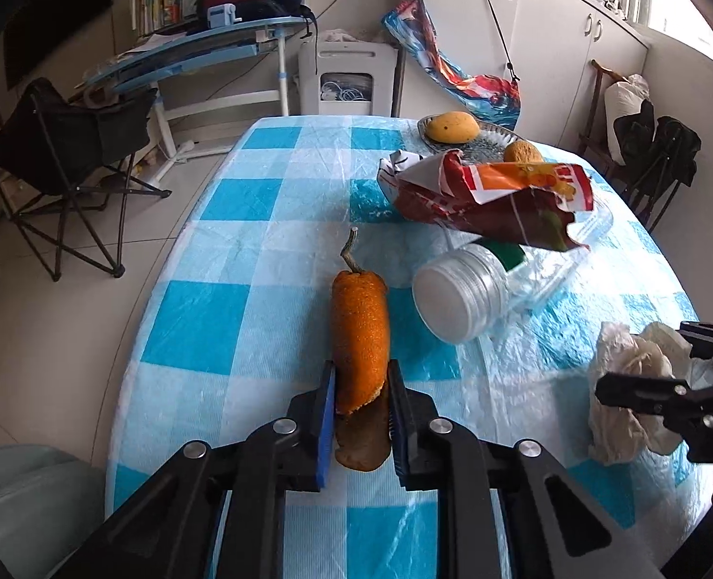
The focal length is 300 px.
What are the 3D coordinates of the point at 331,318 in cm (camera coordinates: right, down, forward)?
(-1.0, 1.2, 12.6)

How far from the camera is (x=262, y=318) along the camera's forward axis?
0.143m

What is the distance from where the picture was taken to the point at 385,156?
0.250m

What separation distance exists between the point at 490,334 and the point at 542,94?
4.179 feet

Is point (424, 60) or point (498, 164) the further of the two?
point (424, 60)

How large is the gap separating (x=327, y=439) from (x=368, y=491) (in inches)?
1.55

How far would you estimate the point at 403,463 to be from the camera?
0.066 metres

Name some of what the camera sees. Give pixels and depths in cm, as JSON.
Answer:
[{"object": "checked tablecloth", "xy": [244, 252], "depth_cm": 17.0}, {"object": "orange peel", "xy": [361, 329], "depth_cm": 11.5}, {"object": "torn snack wrapper", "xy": [494, 194], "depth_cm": 11.7}]

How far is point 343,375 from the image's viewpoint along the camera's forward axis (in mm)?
107

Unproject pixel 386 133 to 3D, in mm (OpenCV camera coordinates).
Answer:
(31, -164, 281)

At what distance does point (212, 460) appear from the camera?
62 mm

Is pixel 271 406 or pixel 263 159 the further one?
pixel 263 159

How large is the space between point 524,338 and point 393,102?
1095mm

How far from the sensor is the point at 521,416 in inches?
4.52

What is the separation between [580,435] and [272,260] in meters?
0.196

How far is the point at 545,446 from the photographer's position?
10.5cm

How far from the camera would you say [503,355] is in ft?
0.444

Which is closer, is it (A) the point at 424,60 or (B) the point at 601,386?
(B) the point at 601,386
